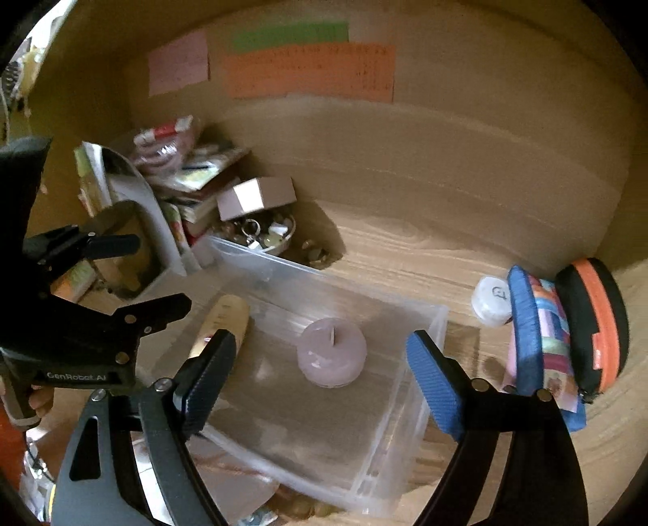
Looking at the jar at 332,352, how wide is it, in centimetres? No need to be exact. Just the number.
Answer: 6
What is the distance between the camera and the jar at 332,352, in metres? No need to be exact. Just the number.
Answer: 0.20
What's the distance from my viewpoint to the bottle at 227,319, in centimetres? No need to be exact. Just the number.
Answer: 23
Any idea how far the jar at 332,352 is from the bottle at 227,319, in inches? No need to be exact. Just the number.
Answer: 4
